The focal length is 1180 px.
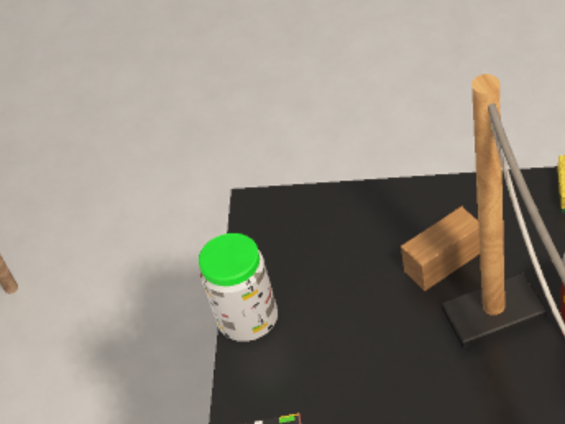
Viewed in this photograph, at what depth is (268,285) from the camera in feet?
4.309

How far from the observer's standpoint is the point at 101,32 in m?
2.840

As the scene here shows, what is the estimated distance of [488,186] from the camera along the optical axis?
3.741ft

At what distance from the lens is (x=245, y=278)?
126.9cm

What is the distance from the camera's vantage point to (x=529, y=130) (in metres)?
2.421

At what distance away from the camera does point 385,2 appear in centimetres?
275.7

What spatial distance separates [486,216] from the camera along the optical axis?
117.4 centimetres
